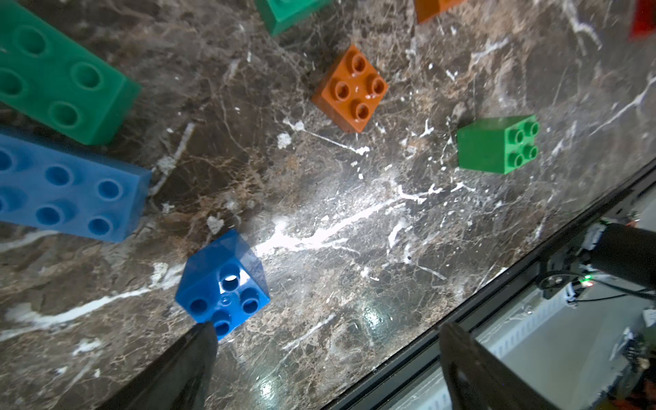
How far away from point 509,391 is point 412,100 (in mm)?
161

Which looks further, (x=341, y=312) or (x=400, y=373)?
(x=400, y=373)

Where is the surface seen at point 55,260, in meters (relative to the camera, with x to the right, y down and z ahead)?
(-0.135, 0.026, 0.115)

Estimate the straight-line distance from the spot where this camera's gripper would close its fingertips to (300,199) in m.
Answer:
0.082

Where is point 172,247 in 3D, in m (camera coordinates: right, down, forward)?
(-0.088, 0.023, 0.133)

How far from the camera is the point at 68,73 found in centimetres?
8.7

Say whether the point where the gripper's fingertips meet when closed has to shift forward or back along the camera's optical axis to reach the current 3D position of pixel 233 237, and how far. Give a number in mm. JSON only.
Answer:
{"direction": "forward", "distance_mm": 36}

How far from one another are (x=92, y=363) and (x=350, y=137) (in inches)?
7.91

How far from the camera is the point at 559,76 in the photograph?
22.4 centimetres

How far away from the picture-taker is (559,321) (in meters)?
0.353

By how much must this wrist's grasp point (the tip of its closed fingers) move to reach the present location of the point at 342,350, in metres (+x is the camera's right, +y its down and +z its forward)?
(0.015, 0.071, 0.109)

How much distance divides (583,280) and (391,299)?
360 mm

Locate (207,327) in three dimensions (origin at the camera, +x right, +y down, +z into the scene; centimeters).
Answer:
(-4.7, 4.6, 9.1)

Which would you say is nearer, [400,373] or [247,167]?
[247,167]

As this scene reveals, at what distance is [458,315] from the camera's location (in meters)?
0.255

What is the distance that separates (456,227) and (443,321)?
0.102 metres

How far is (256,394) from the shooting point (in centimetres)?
18.1

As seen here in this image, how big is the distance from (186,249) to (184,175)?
1.63 inches

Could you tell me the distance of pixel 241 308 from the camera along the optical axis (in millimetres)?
112

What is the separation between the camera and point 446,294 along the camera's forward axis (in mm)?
241

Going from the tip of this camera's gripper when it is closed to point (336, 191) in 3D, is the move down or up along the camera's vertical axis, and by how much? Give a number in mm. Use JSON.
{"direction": "up", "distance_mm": 59}

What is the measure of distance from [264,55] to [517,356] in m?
0.465

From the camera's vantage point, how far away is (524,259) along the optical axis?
281mm

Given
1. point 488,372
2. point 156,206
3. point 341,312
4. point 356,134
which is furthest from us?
point 341,312

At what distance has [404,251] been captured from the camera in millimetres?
203

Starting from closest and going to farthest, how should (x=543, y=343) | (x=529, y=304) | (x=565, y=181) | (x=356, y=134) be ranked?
(x=356, y=134) → (x=565, y=181) → (x=529, y=304) → (x=543, y=343)

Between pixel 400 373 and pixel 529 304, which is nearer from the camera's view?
pixel 400 373
